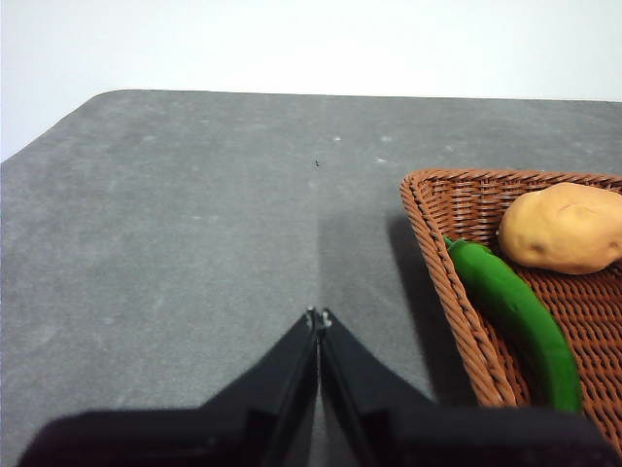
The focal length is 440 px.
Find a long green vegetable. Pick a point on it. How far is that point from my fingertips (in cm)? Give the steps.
Where the fingertips would meet: at (318, 323), depth ≈ 13.3 cm
Long green vegetable: at (510, 311), depth ≈ 25.9 cm
Ahead = object depth - fingertip depth = 25.9 - 13.3 = 12.6 cm
Right of the fingertips ≈ 11.2 cm
Down from the fingertips ≈ 1.9 cm
Straight-line distance = √(ahead² + right² + down²) = √(12.6² + 11.2² + 1.9²) = 17.0 cm
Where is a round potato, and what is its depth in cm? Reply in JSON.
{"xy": [564, 229], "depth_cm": 29.6}
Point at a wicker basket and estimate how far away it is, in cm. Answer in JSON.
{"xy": [442, 264], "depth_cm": 25.5}
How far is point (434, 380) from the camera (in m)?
0.261
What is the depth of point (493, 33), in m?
0.689
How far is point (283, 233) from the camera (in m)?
0.385
